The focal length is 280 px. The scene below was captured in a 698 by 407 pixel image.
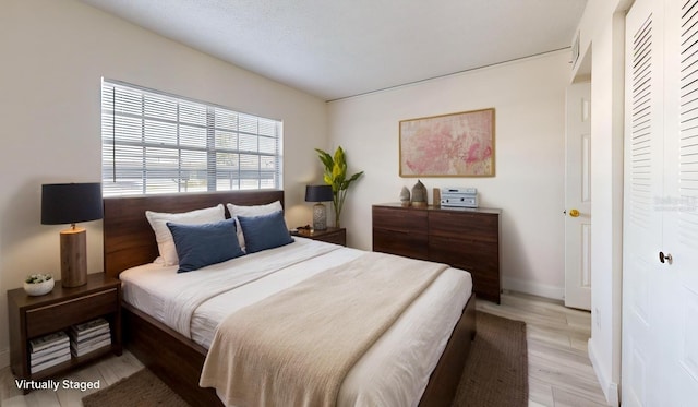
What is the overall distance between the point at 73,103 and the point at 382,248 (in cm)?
325

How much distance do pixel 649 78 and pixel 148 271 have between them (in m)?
3.30

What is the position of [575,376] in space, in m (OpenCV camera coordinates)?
(1.49, 1.14, 1.85)

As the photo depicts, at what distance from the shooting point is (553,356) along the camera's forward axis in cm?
207

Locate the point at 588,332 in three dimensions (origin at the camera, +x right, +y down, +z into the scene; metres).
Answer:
(2.02, 1.08, 2.37)

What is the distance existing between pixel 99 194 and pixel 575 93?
4.13m

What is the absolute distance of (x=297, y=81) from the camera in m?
3.77

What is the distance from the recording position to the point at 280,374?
1.14 metres

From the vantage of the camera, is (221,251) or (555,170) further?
(555,170)

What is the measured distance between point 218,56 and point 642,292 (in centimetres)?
383

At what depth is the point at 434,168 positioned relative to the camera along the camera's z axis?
3.71m

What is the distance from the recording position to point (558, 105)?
2.94 m

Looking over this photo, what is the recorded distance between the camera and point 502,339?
2281 millimetres

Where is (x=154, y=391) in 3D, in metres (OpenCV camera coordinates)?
(-1.20, 1.16, 1.73)

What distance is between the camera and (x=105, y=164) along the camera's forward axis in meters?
2.37

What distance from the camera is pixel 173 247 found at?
239cm

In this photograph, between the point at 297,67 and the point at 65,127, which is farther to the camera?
the point at 297,67

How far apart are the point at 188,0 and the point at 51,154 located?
1516 millimetres

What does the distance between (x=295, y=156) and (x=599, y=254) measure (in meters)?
3.48

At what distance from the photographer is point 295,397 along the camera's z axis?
1082 mm

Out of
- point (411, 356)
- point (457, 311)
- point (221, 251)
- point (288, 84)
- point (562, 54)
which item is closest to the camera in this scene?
point (411, 356)

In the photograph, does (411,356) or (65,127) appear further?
(65,127)

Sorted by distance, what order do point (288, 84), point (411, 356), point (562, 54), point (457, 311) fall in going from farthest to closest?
point (288, 84) → point (562, 54) → point (457, 311) → point (411, 356)
